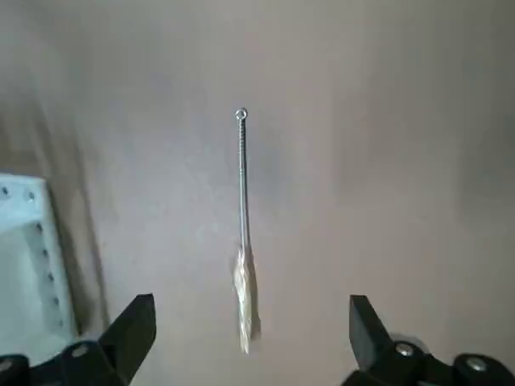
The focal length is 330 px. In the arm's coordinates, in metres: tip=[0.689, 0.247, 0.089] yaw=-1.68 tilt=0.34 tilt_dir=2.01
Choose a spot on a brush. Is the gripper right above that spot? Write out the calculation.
Brush: at (243, 234)
Where the gripper would land: (297, 225)
Error right in the image ≈ -0.042 m
Error up in the image ≈ -0.013 m
Image right, in the arm's axes = (cos(yaw), sin(yaw)) = (cos(-1.68), sin(-1.68)) = (-0.109, -0.994)
Image up, in the arm's axes = (-sin(yaw), cos(yaw)) = (0.994, -0.109)
Move = error right × image right + error up × image up = -0.042 × (-0.109, -0.994) + (-0.013) × (0.994, -0.109) = (-0.008, 0.043) m
Target = tip + move = (0.689, 0.247) + (-0.008, 0.043) = (0.681, 0.290) m
Length of the move = √((-0.008)² + 0.043²) = 0.044 m
Lined up (within 0.02 m)? 0.044 ≥ 0.02, so no
